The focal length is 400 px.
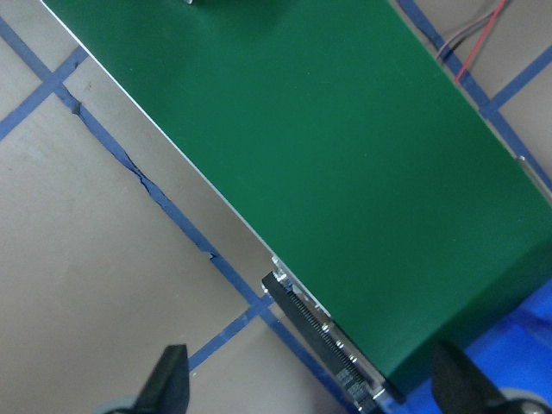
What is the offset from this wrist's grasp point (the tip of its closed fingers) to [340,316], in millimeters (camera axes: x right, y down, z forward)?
(28, 12, 96)

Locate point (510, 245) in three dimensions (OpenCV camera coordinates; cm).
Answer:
(14.6, 2.4, 25.2)

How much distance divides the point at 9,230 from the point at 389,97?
30.5 cm

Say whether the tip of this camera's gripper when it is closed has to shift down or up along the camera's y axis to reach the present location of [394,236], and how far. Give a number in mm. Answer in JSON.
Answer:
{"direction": "up", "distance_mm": 39}

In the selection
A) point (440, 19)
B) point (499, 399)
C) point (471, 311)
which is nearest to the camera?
point (499, 399)

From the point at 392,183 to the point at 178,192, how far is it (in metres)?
0.166

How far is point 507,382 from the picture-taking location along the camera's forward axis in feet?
0.886

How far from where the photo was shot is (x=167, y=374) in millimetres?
122

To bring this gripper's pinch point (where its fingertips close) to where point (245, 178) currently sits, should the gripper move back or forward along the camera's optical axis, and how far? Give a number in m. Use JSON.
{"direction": "forward", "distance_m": 0.083}

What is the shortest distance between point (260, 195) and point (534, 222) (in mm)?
172

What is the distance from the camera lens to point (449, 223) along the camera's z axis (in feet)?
0.819

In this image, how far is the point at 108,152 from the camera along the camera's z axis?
0.314 meters

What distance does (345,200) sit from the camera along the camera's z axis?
0.247 meters

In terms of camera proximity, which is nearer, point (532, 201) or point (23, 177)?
point (532, 201)

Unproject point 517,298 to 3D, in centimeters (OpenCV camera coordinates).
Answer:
(15.5, 5.9, 25.8)

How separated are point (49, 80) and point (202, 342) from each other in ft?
0.787

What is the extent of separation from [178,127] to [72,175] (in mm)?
131

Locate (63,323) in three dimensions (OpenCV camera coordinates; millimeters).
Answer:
(-178, 96, 332)

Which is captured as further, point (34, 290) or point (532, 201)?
point (34, 290)

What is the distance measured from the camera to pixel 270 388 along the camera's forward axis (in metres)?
0.341

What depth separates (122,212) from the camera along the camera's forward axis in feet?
1.051

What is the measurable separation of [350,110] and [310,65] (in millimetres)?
36

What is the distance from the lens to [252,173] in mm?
243

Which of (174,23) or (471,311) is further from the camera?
(471,311)

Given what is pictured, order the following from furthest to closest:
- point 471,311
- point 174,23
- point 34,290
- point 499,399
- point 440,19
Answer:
1. point 34,290
2. point 440,19
3. point 471,311
4. point 174,23
5. point 499,399

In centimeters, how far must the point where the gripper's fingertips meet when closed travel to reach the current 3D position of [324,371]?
19.9

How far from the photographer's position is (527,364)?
0.267m
